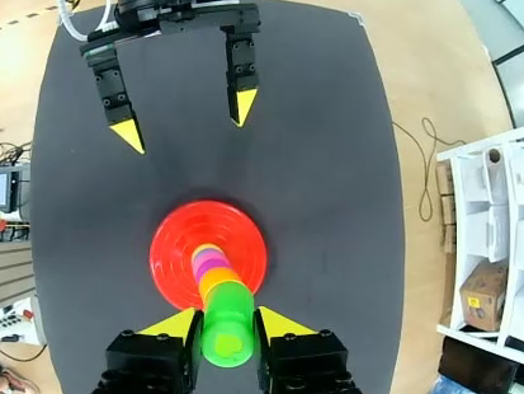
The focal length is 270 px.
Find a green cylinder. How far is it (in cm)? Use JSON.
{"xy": [226, 343], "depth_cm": 10.2}
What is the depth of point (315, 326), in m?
0.420
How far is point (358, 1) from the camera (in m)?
1.270
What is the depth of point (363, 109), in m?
0.442
